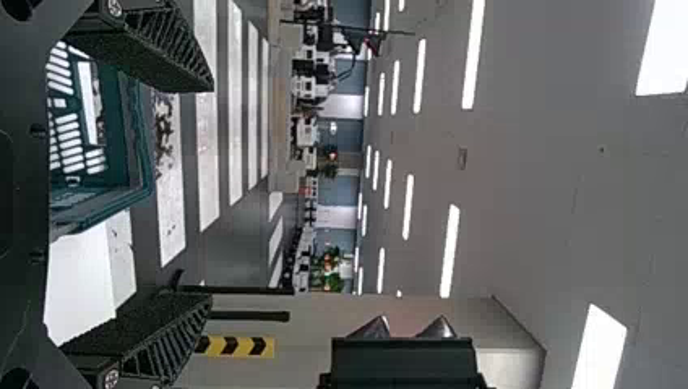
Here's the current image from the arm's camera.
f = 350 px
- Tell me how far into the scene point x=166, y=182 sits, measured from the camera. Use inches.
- 95.3 in
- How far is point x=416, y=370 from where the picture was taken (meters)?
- 1.697 m
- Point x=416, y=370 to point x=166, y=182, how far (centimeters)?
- 197.2 cm
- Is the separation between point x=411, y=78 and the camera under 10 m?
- Yes
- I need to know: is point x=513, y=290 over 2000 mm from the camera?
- Yes
